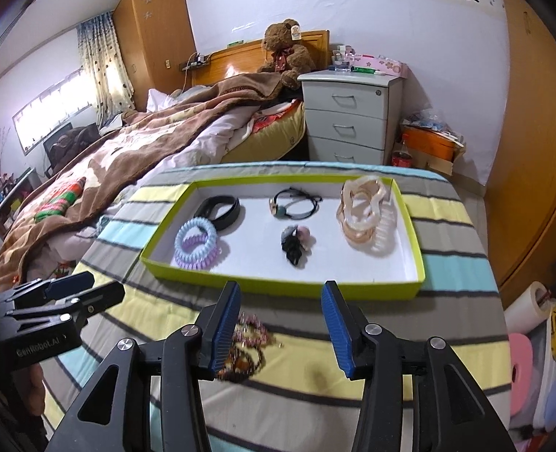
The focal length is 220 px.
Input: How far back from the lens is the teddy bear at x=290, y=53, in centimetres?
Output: 90.2cm, roughly.
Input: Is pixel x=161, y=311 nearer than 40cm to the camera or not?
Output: Yes
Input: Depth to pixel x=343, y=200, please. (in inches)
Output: 8.7in.
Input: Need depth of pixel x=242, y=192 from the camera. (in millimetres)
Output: It's roughly 306mm from the lens.
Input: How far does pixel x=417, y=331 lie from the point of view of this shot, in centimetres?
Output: I'd say 14.7cm.
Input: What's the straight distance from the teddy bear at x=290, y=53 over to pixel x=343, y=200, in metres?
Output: Best guess: 1.099m.
